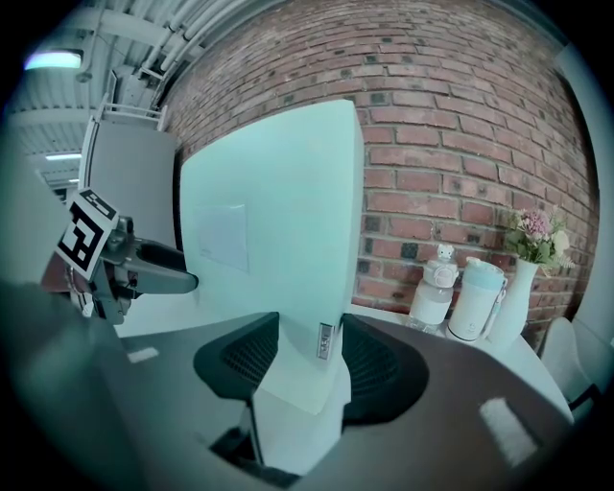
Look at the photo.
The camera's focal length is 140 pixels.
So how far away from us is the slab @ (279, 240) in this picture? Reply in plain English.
I'd estimate 9.4cm.

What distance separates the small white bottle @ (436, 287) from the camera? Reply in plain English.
Its depth is about 21.1cm.

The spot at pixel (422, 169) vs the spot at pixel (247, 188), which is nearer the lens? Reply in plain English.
The spot at pixel (247, 188) sits closer.

